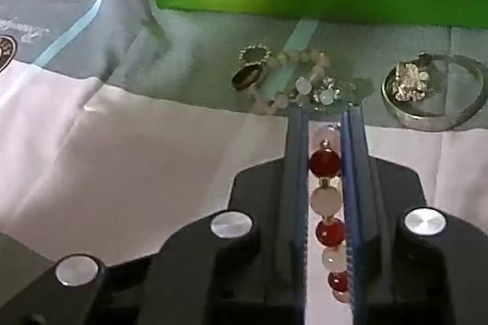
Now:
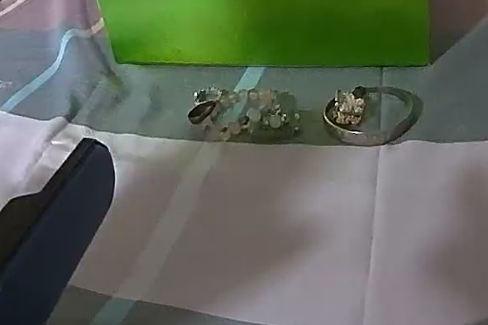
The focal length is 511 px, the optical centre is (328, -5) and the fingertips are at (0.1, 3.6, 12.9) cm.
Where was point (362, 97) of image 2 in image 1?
[426, 68]
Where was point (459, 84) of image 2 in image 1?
out of view
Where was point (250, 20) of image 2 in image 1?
out of view
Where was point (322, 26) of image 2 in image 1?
out of view
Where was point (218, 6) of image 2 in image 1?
out of view
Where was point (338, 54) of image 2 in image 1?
[402, 10]
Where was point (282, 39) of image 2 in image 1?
out of view
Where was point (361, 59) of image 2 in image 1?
[428, 17]
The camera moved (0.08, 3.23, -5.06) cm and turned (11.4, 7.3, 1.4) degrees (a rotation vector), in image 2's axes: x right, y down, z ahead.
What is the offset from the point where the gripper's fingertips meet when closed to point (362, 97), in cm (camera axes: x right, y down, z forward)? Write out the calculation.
In image 1: (426, 68)
Lens distortion: small
Corrected for the turn = (426, 68) rotated by (-11.4, -7.3, -1.4) degrees = (366, 172)
Parallax in y = 172 - 97 = 75 px
Pixels from centre = 172 - (-5) = 177 px
Depth = (focal length * move down - pixels from centre * move ahead) / parallax = (511 * 3.23 - 177 * (-5.06)) / 75 = (1650.53 - (-895.62)) / 75 = 2546.15 / 75 = 33.9 cm
Right of the camera = (x - centre x) * depth / focal length = (362 - 328) * 33.9 / 511 = 2.3 cm
Down from the camera = (y - centre y) * depth / focal length = (97 - (-5)) * 33.9 / 511 = 6.8 cm
From the fingertips = (right, down, depth) - fingertips = (2.3, 6.8, 33.9) - (0.1, 3.6, 12.9) = (2.2, 3.2, 21.0) cm
Between the fingers? no
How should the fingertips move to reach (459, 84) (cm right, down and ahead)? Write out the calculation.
In image 1: out of view, so can't triangulate
Depth ≈ 35.1 cm
Right of the camera ≈ 9.3 cm
Down from the camera ≈ 6.3 cm
From the fingertips = (right, down, depth) - fingertips = (9.3, 6.3, 35.1) - (0.1, 3.6, 12.9) = (9.2, 2.7, 22.2) cm
Between the fingers? no
